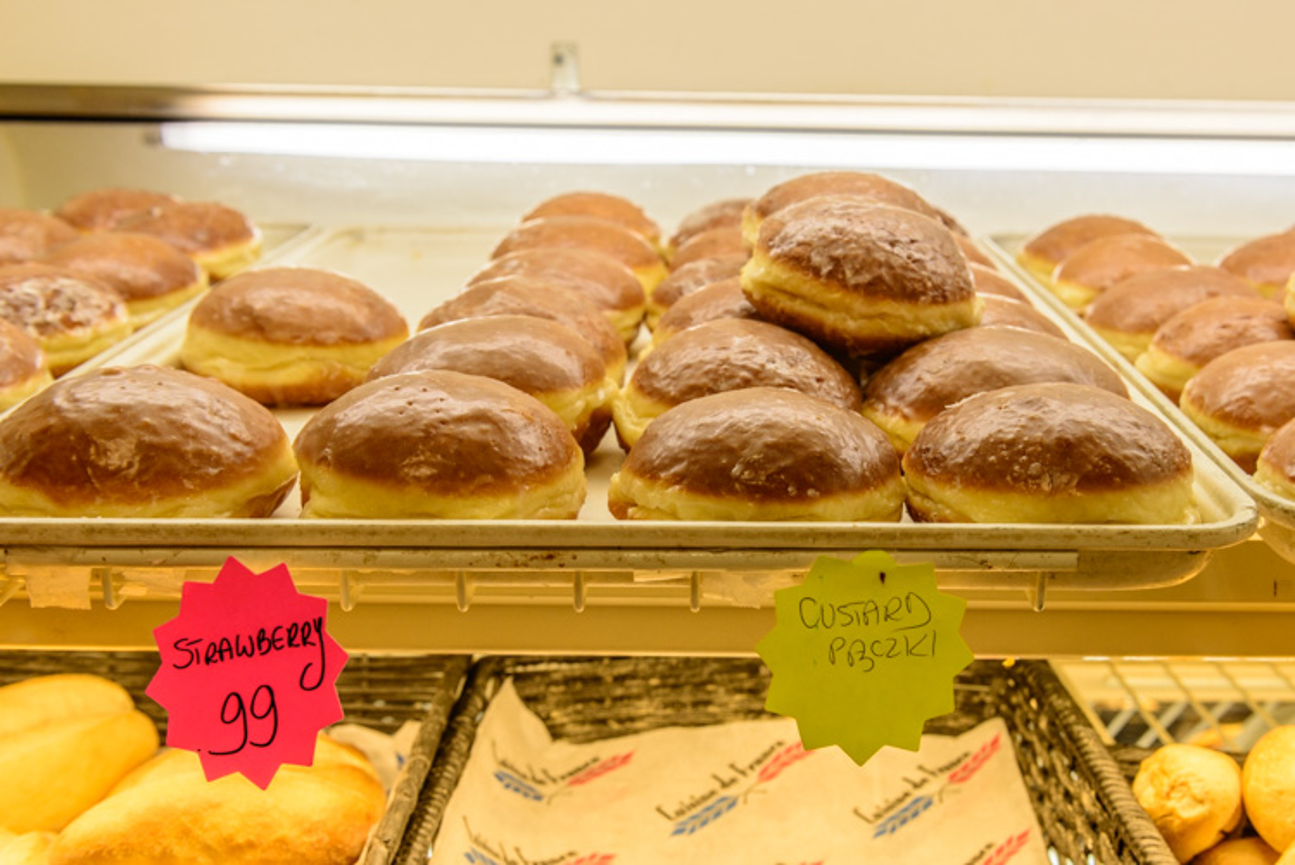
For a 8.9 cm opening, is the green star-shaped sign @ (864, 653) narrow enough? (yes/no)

Yes.

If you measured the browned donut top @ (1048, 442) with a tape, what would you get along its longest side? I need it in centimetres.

Approx. 9.3 cm.

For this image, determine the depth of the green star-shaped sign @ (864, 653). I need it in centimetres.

Approx. 55.2 cm.

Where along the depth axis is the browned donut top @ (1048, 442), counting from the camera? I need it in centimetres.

Approx. 59.2 cm.

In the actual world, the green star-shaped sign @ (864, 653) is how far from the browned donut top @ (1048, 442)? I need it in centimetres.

Approx. 10.2 cm.

